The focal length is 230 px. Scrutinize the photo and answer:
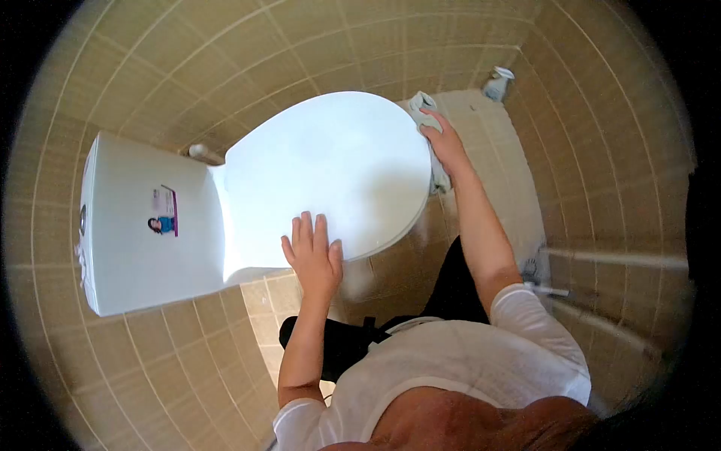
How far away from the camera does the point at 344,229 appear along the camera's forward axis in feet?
1.38

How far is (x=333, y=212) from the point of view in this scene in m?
0.42

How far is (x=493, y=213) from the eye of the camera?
344 millimetres

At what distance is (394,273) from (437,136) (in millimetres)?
550

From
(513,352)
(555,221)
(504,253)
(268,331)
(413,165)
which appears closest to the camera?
(513,352)

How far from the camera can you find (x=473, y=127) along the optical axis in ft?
2.59

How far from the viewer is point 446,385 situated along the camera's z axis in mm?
199

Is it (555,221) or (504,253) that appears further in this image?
(555,221)

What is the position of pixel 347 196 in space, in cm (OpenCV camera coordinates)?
(-1.0, -5.4, 41.7)

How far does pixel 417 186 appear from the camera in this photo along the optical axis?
40.4 cm

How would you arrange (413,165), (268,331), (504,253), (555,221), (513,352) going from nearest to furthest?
1. (513,352)
2. (504,253)
3. (413,165)
4. (555,221)
5. (268,331)

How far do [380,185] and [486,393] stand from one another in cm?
36.1

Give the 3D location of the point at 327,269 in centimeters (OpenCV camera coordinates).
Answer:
(-4.2, 7.4, 38.3)

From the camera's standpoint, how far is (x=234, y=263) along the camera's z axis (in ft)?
1.61

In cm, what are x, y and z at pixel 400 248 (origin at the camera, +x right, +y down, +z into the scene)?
(17.1, 7.8, 80.8)

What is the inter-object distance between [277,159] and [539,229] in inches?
38.23

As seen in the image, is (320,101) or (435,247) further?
(435,247)

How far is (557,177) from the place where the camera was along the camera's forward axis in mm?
571

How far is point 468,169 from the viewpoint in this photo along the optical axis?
35.4 centimetres

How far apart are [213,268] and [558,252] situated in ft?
3.75

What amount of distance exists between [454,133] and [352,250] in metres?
0.29

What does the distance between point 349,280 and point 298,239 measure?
19.17 inches
